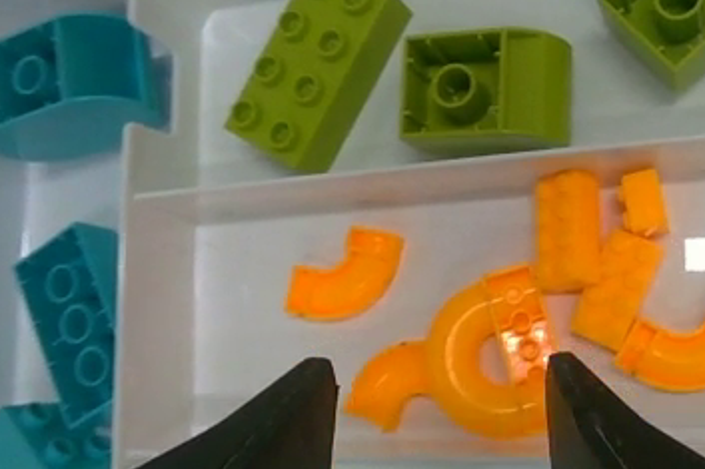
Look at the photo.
Figure out whether the curved orange brick at [336, 294] lies left or right of the hand. Format: JSON
Answer:
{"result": "left"}
Measure how far the orange lego at [696, 360] is from the gripper's fingertips. Give it in cm. Format: JSON
Answer:
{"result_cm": 9.2}
The curved orange brick at [336, 294]: still ahead of the fingertips after they advance 6 cm in the direction they face? Format: JSON
Answer:
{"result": true}
